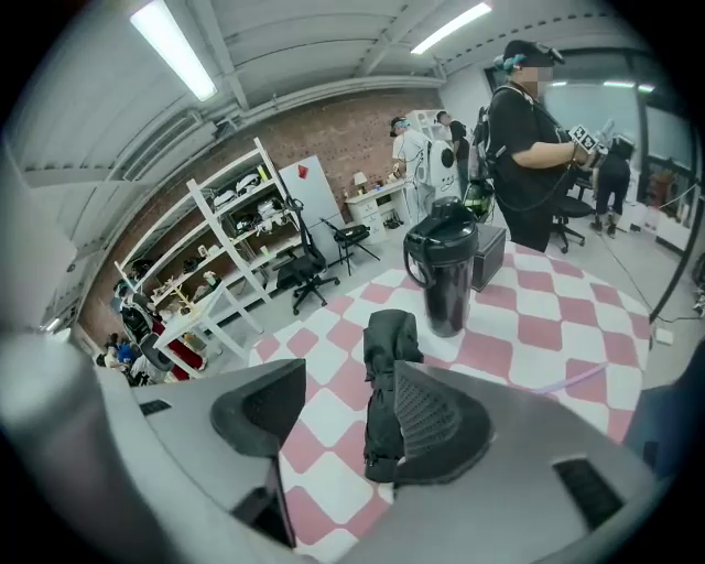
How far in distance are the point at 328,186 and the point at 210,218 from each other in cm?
164.1

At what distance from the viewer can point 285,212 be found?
6.649 ft

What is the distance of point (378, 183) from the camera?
9.305ft

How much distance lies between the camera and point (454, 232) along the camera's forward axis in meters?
0.166

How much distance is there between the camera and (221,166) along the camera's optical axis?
1947mm

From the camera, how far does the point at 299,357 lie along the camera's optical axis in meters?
0.346

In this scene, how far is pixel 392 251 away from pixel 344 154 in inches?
74.27

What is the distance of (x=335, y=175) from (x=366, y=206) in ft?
2.813

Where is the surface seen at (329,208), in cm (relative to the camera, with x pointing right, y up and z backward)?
(-31.3, 101.2, -221.2)

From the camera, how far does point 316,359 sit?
328mm

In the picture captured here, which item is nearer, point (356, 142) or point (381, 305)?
point (381, 305)

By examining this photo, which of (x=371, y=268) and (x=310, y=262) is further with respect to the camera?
(x=371, y=268)

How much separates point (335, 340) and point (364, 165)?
124.75 inches

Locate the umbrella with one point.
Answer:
(383, 375)

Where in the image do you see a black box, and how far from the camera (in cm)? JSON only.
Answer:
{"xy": [490, 256], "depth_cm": 27.2}

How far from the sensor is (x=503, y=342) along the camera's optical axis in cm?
20.7

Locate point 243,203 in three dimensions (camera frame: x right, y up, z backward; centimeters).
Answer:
(-167.1, 120.5, -218.0)

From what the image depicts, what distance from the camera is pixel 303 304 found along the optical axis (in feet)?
6.849

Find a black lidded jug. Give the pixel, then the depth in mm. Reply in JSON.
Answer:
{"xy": [444, 275], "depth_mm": 190}

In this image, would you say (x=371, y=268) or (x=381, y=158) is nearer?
(x=371, y=268)
